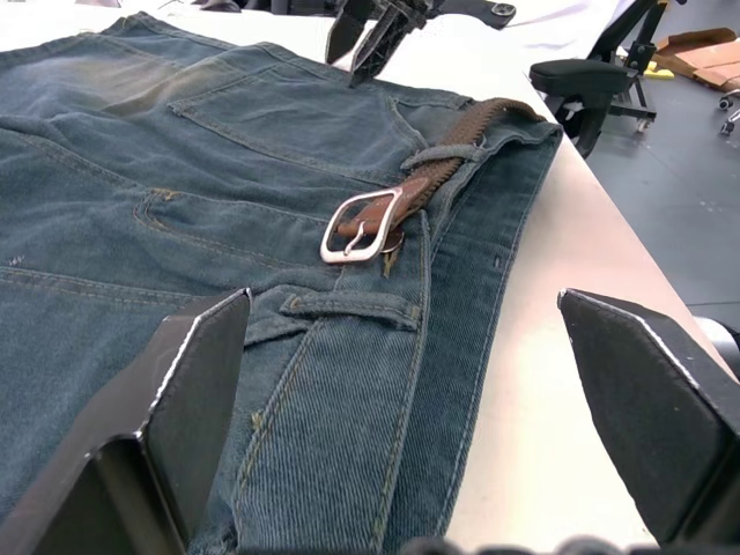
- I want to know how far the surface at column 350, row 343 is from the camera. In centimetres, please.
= 16.8
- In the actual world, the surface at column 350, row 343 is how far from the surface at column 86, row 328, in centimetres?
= 11.9
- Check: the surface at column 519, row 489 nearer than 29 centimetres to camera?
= yes
